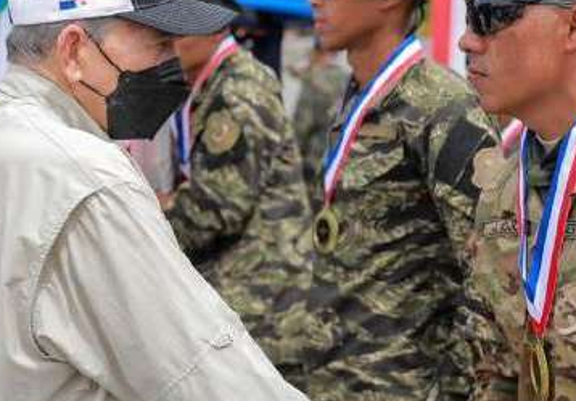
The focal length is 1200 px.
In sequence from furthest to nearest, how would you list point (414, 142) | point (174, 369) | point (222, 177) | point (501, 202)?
point (222, 177) > point (414, 142) > point (501, 202) > point (174, 369)

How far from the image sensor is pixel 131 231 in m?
2.19

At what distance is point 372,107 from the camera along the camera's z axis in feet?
12.6

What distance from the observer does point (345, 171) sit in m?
3.87

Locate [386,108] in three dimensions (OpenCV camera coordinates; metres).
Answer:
(0.32, -0.29, 3.82)

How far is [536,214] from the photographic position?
2.51 metres

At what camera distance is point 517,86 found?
250 cm

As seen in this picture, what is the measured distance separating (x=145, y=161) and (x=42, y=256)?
258 cm

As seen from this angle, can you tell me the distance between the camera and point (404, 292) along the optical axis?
12.4ft

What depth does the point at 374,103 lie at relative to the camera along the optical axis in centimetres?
383

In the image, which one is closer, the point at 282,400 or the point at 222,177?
the point at 282,400

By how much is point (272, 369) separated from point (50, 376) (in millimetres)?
424

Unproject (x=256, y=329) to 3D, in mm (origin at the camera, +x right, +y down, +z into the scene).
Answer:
(-119, 490, 4576)

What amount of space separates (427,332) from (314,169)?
6.52m

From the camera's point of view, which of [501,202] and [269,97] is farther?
[269,97]

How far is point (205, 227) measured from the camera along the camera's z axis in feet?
14.6

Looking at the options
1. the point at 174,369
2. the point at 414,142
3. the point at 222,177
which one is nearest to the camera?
the point at 174,369

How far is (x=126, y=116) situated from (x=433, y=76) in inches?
61.7

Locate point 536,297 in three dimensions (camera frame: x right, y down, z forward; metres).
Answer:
(0.51, 0.20, 2.45)

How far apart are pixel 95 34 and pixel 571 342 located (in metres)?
1.13

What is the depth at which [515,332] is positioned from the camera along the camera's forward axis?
2605mm

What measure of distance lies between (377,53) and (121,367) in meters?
2.03

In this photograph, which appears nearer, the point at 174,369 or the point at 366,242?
the point at 174,369
